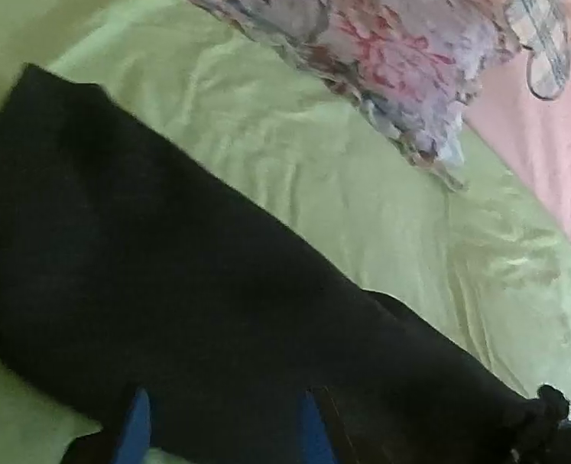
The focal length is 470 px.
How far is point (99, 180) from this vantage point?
167mm

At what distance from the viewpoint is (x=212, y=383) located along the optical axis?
0.176 m

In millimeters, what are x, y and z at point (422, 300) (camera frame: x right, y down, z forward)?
(121, 58, 398)

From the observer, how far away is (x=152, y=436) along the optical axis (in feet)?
0.496

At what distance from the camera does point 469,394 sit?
11.31 inches

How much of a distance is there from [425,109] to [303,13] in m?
0.193

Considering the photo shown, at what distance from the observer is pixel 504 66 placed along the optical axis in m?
0.644

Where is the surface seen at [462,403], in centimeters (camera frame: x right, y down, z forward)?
(11.9, 10.9, 28.1)

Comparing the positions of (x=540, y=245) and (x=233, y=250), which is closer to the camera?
(x=233, y=250)

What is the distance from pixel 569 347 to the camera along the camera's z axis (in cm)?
61.0

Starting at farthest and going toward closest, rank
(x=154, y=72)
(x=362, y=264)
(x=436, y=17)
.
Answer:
(x=436, y=17) → (x=362, y=264) → (x=154, y=72)

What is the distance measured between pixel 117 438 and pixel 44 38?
0.254 m

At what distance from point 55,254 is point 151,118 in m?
0.157

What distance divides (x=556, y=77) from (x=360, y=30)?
0.416 meters

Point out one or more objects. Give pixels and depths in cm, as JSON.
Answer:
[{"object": "black pants", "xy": [159, 298], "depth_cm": 17.6}]

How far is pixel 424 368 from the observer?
0.270m

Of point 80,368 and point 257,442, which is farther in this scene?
point 257,442

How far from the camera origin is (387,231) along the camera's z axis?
0.419m
